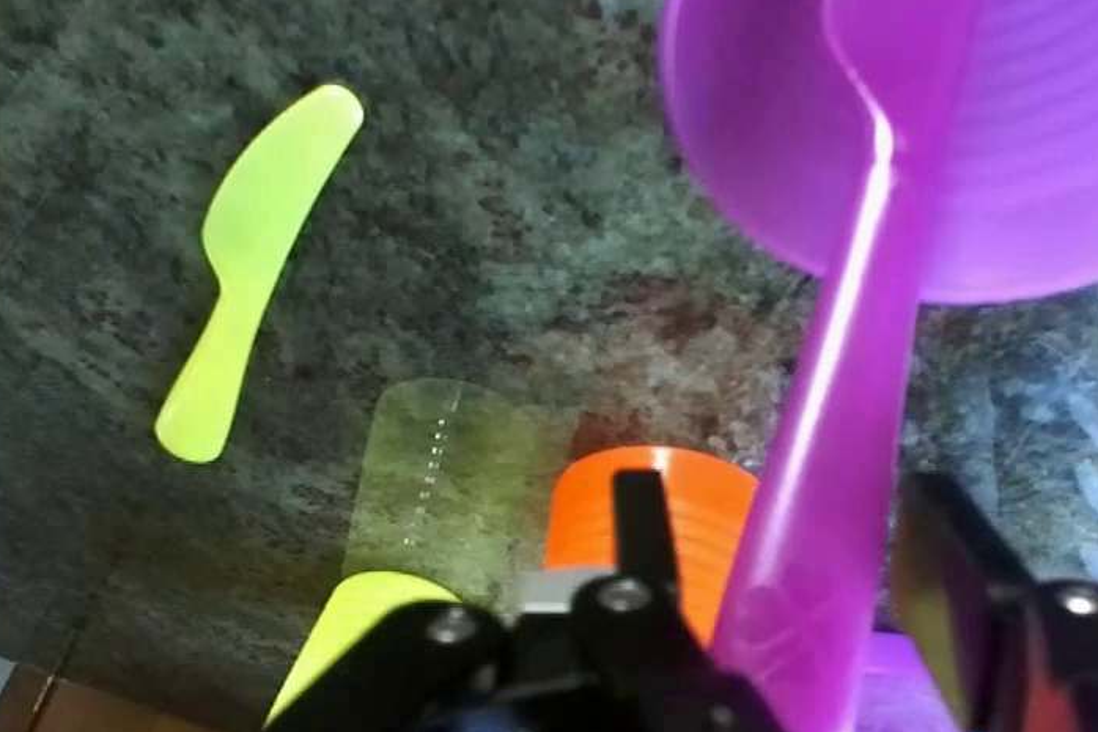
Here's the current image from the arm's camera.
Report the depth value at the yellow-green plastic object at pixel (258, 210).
Roughly 29.6 centimetres from the viewpoint.
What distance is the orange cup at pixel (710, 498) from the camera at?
34.1 centimetres from the camera.
